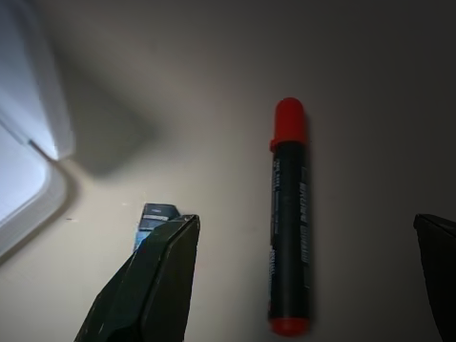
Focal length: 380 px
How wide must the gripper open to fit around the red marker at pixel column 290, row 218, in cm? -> It measures about 1.9 cm.
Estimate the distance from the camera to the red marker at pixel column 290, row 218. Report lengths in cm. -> Roughly 17.7 cm from the viewpoint.
